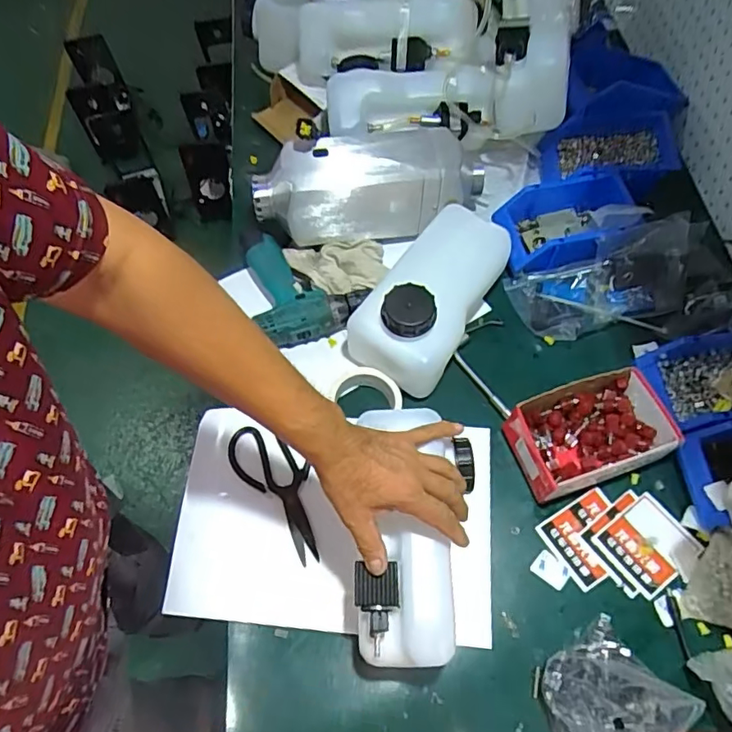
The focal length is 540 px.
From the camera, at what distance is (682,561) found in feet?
2.064

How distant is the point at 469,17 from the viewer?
33.24 inches

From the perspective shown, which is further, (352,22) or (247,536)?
(352,22)

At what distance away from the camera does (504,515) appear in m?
0.674

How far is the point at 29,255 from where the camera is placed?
0.295m

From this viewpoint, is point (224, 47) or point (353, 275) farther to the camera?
point (224, 47)

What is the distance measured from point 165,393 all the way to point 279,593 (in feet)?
3.296

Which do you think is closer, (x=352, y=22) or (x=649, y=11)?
(x=649, y=11)

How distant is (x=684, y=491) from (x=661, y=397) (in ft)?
0.399

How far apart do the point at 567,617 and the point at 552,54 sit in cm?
71.3

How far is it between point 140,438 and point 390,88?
1.103m

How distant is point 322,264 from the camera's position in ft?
2.672

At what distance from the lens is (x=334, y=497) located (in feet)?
1.622

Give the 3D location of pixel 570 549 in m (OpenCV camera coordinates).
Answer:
(0.245, 0.223, 0.639)

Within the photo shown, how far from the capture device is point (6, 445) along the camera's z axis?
0.290 metres

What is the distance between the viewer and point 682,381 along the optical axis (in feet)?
2.325

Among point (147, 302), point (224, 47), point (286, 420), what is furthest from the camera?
point (224, 47)

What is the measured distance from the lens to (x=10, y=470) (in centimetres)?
29.7

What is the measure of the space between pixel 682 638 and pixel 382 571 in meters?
0.365

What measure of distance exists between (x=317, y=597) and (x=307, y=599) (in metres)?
0.012

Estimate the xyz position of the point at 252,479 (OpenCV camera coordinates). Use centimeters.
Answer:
(-14.7, 14.9, 68.1)

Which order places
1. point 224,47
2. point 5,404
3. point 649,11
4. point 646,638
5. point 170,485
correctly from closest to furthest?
point 5,404
point 646,638
point 649,11
point 170,485
point 224,47

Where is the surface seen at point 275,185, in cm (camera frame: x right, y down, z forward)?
(-12.8, -25.0, 77.3)
